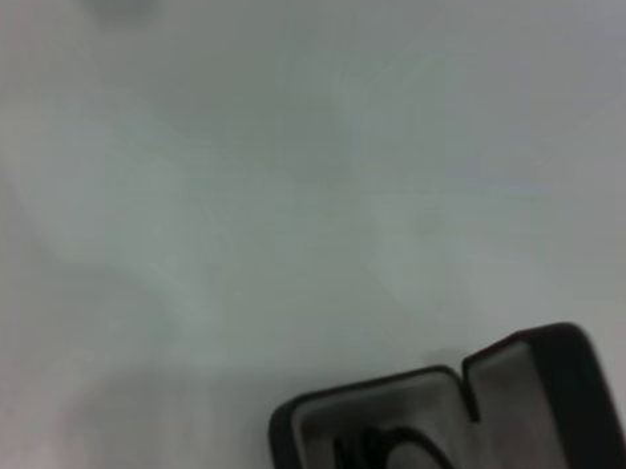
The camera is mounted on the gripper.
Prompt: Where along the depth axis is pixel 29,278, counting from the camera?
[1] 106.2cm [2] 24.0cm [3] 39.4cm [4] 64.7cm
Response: [2] 24.0cm

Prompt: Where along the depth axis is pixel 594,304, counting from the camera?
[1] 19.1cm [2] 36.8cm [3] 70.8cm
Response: [2] 36.8cm

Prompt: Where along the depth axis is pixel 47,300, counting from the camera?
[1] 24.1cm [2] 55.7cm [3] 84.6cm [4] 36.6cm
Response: [1] 24.1cm

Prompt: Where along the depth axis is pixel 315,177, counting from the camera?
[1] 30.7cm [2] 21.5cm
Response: [1] 30.7cm

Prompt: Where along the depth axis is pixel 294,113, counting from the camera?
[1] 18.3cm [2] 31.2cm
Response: [2] 31.2cm

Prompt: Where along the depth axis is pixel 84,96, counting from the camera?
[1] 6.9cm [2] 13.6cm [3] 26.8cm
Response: [3] 26.8cm

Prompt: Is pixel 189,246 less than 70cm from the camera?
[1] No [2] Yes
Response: [2] Yes

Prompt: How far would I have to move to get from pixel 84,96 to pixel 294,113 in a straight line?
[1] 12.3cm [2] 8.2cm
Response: [2] 8.2cm

